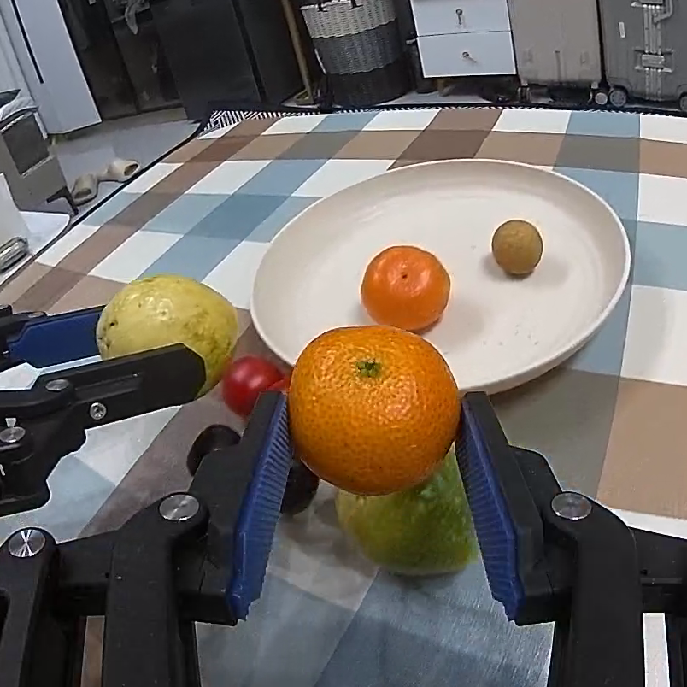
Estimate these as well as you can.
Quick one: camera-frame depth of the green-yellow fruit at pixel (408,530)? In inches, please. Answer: 5.3 in
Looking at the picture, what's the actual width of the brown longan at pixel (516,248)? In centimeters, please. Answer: 2.7 cm
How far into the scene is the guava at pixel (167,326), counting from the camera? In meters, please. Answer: 0.165 m
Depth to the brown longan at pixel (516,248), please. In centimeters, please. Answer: 25.9 cm
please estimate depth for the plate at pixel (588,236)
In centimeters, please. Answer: 27.4 cm
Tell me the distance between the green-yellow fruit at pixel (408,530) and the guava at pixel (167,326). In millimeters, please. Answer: 100 mm
